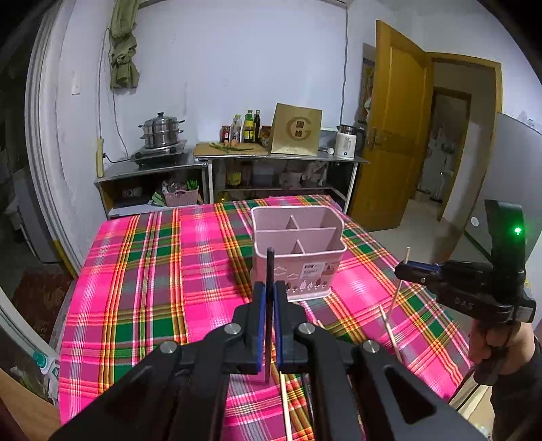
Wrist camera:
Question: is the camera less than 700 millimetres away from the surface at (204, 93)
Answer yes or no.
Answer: No.

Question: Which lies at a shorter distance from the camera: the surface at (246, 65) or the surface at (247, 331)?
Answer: That's the surface at (247, 331).

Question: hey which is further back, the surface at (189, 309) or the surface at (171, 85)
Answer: The surface at (171, 85), by depth.

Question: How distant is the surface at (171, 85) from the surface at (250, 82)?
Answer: About 586 millimetres, straight-line.

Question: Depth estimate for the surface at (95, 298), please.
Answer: Somewhere near 296 millimetres.

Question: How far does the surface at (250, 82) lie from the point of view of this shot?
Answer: The depth is 1251 millimetres.

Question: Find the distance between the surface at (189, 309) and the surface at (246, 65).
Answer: Close to 1597 millimetres.

